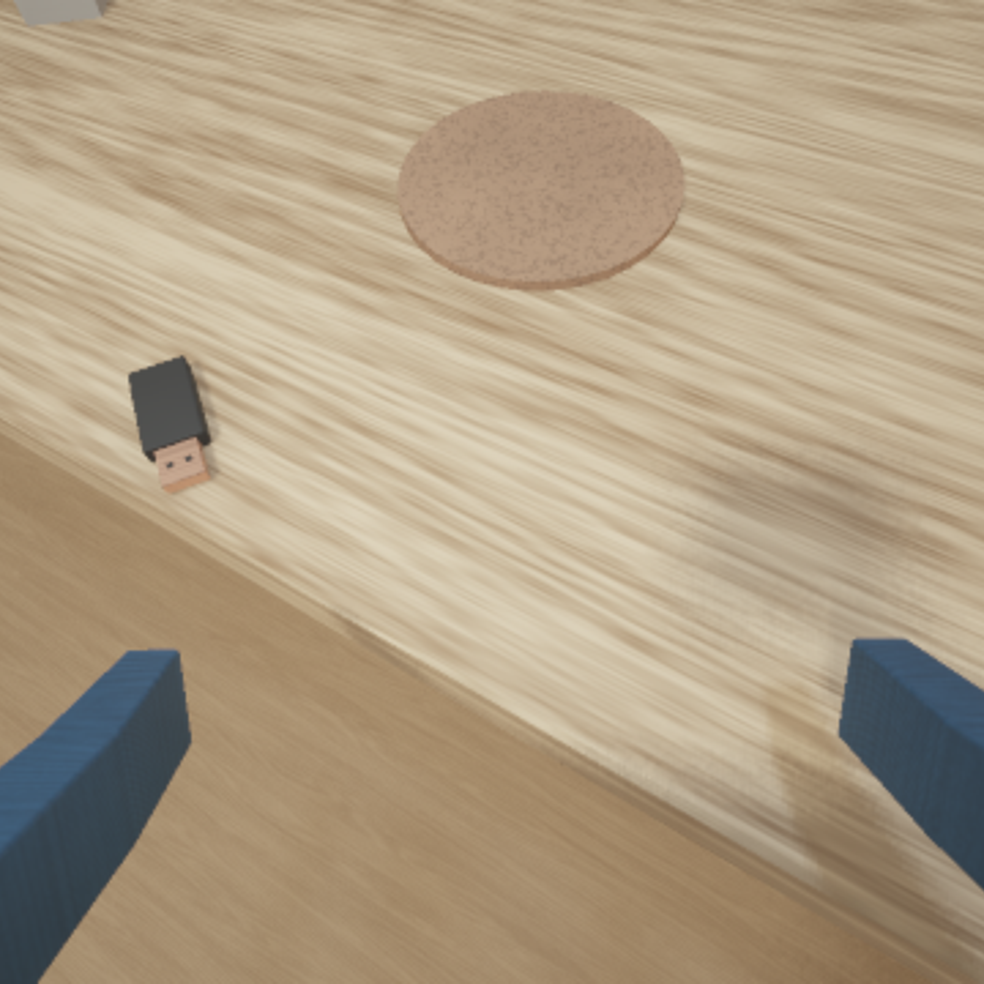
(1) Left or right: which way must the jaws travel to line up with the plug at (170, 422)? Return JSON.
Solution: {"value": "left"}
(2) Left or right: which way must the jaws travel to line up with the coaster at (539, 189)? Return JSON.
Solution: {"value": "right"}
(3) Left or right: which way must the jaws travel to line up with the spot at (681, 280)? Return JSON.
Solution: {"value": "right"}
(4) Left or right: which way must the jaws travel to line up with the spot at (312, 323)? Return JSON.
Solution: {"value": "left"}
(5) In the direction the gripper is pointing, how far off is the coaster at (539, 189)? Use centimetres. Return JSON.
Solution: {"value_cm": 14.9}
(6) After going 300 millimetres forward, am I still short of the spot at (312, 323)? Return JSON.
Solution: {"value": false}
